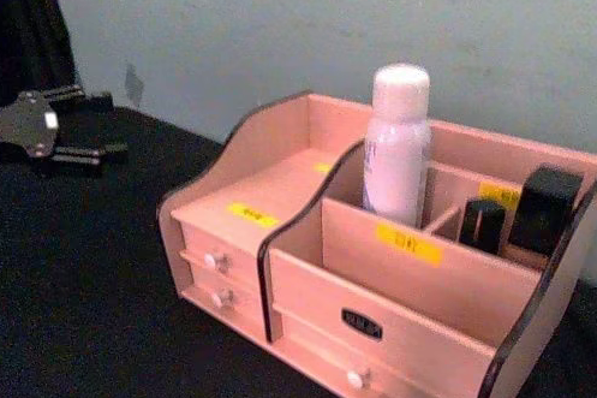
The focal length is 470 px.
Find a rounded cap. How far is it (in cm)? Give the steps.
Position in the image: (403, 84)
Opposite edges: (401, 64), (401, 119)
Apparent size = 119 − 64 = 55 px
True size ≈ 3.5 cm
Depth = focal length × true size / apparent size = 470 × 3.5 / 55 = 29.9 cm
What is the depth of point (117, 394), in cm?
33.2
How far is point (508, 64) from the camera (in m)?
0.401
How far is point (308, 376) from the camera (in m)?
0.344
